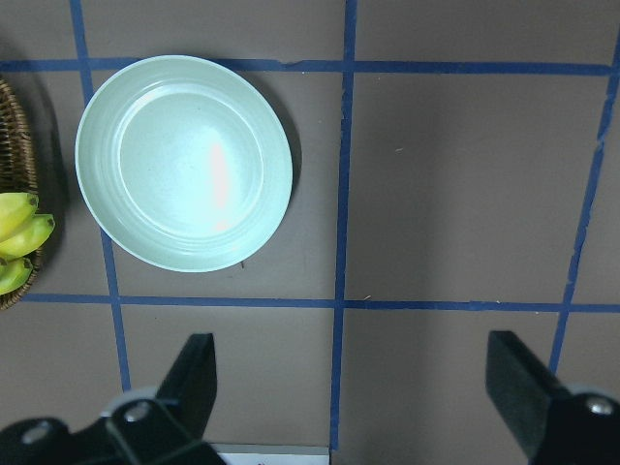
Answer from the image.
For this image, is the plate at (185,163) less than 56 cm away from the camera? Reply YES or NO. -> YES.
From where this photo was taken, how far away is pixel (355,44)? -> 39.5 cm.
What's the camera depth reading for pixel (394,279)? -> 46.7 cm.
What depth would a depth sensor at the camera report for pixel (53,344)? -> 49.8 cm.
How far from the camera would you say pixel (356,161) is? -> 42.8 cm.
